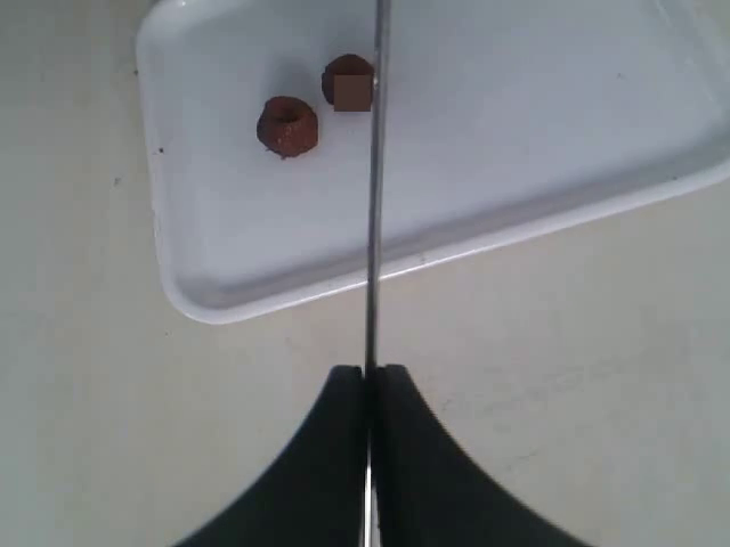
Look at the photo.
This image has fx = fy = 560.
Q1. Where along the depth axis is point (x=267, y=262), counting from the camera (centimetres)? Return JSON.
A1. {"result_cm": 25.7}

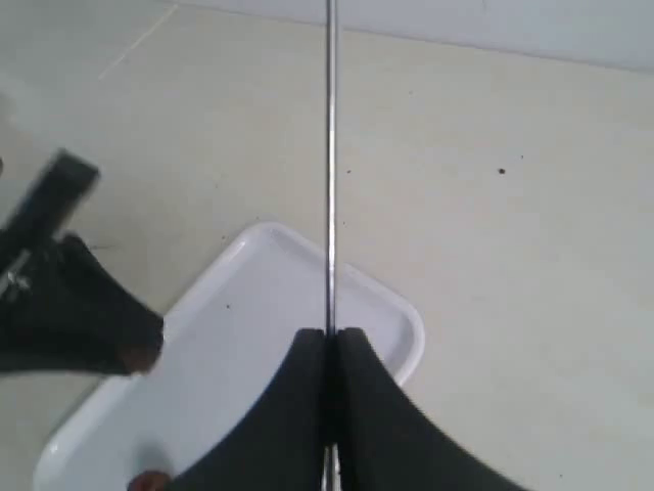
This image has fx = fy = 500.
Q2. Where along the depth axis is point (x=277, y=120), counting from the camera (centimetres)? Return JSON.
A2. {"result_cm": 51.2}

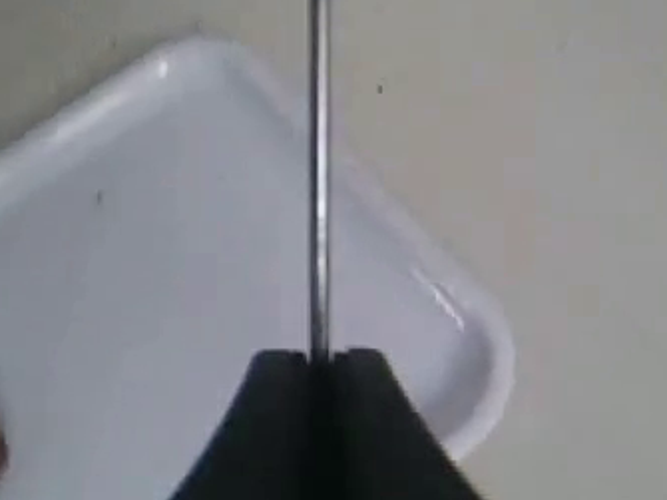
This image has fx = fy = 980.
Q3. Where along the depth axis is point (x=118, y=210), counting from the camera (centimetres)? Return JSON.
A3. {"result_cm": 35.3}

